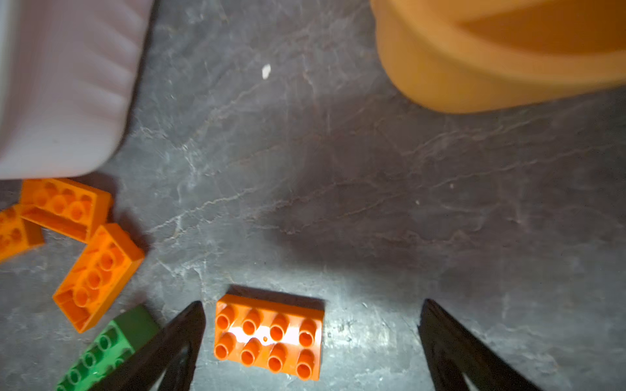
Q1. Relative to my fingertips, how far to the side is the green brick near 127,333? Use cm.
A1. Left by 11 cm

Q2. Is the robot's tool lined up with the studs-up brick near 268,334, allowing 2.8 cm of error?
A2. No

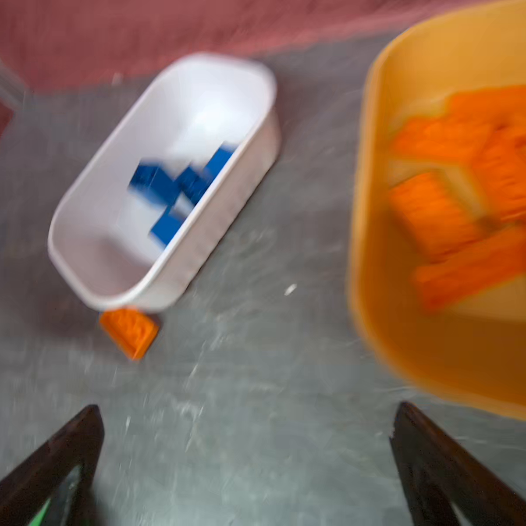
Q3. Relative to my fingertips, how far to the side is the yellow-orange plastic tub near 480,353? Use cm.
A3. Right by 15 cm

